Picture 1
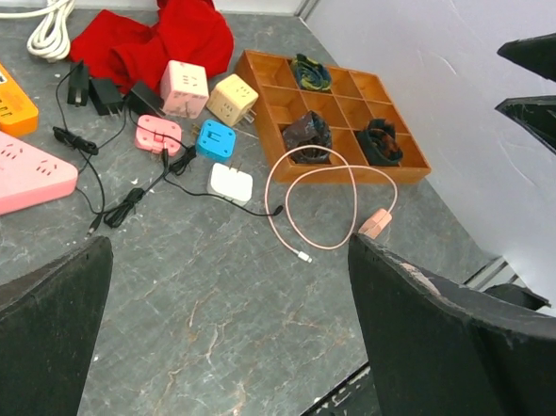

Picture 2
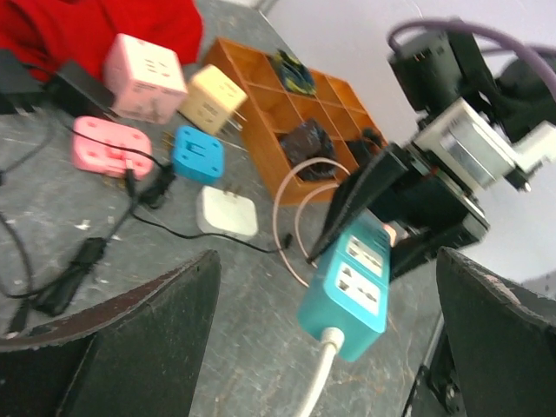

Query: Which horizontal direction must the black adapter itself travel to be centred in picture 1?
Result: right
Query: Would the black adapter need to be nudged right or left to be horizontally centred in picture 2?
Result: right
